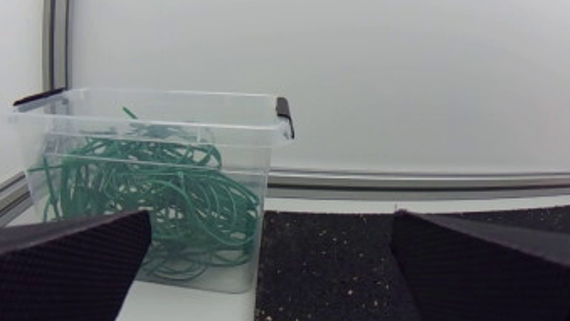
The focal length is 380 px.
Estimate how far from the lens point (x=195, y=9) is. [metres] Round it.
~0.57 metres.
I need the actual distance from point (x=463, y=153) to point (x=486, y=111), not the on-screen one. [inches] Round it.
~4 inches.
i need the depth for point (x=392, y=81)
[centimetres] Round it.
~61 centimetres.
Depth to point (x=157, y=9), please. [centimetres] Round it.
~56 centimetres.
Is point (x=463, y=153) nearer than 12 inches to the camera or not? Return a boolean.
False
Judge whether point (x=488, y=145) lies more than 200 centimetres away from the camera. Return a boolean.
False
